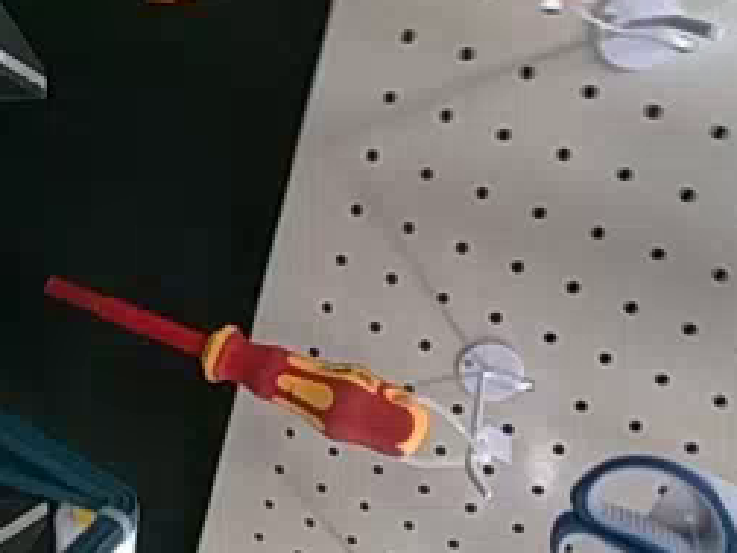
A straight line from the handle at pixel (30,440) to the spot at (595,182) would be 295 mm long.
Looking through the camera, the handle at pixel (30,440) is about 288 mm away.
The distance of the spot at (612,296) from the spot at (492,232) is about 68 mm.
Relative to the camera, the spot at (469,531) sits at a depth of 385 mm.
